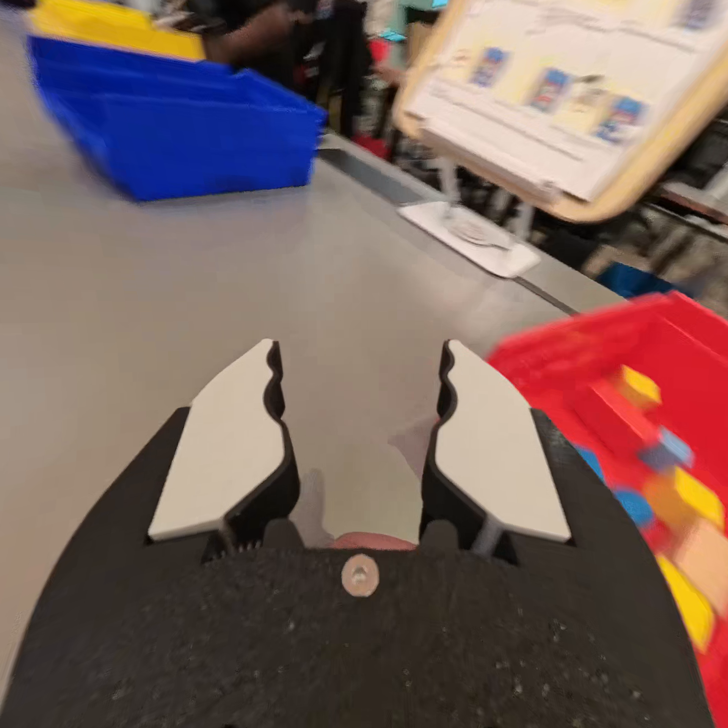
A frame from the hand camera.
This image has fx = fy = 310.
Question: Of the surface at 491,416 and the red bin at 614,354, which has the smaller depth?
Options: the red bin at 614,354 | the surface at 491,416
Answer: the surface at 491,416

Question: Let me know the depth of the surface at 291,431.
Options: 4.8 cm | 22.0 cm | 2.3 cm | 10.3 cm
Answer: 22.0 cm

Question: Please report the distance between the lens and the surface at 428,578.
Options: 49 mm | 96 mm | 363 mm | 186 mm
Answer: 49 mm

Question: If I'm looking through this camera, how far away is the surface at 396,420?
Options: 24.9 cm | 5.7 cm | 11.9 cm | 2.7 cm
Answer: 24.9 cm

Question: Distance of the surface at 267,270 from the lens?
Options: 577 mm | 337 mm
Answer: 337 mm

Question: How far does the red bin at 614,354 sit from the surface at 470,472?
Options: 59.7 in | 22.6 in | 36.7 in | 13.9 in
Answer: 13.9 in

